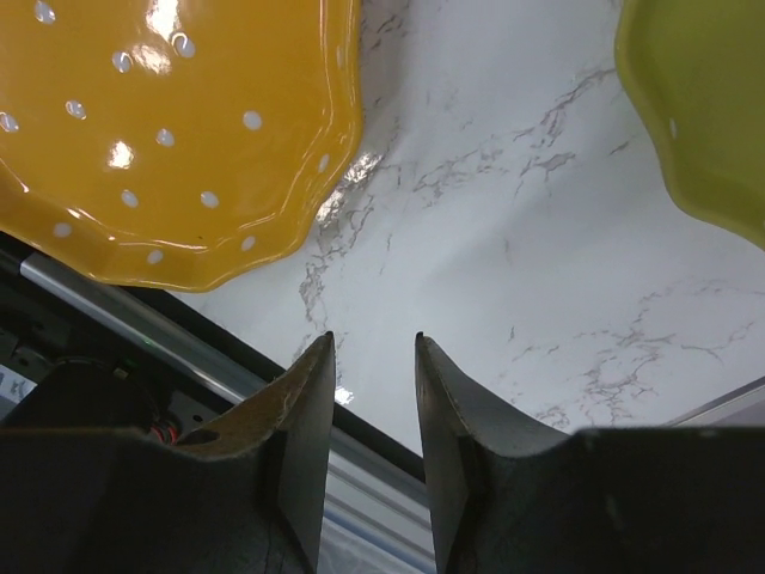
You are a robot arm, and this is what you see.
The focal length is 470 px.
Measured sideways from the fingers, the position of the orange plate at (179, 134) is 7.5 centimeters left.
Depth-wise, along the approach, the orange plate at (179, 134) lies in front of the fingers by 8.2 centimeters.
